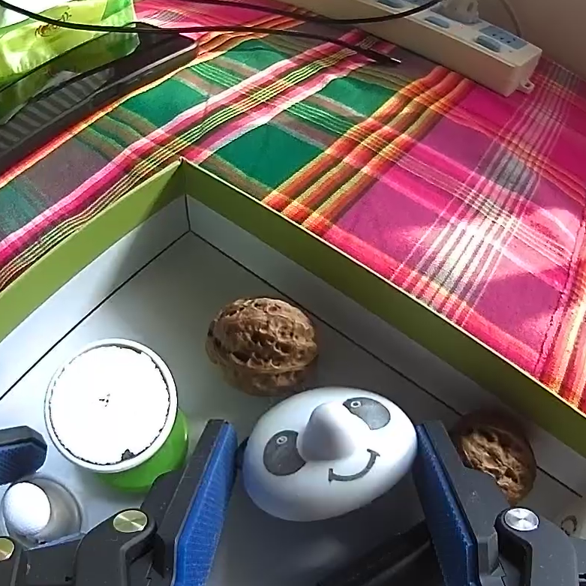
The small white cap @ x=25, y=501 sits 8.3cm from the camera.
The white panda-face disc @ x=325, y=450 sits 10.1cm from the camera.
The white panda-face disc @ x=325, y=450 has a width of 4.3cm.
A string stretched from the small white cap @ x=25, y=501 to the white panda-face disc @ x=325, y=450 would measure 7.1cm.
